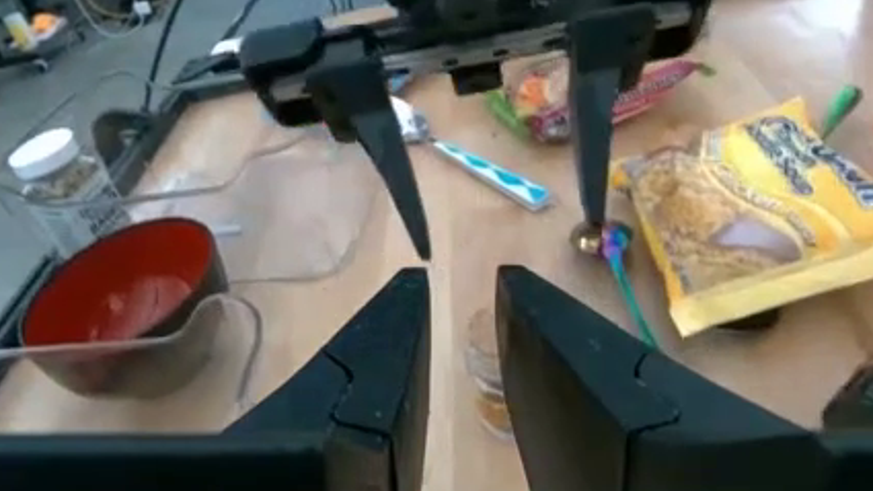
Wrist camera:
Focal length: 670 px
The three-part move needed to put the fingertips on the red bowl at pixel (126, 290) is 175 millimetres to the left, 152 millimetres down and 261 millimetres forward.
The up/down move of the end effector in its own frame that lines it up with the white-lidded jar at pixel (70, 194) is 113 millimetres down.
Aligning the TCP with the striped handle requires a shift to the right.
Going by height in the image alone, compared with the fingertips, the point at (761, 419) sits lower.
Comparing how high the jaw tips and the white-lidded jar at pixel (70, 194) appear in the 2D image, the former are lower.
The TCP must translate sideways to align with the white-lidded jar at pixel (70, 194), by 230 millimetres to the left.
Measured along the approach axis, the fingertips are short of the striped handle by 317 millimetres.
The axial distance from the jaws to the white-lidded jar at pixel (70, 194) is 320 millimetres.
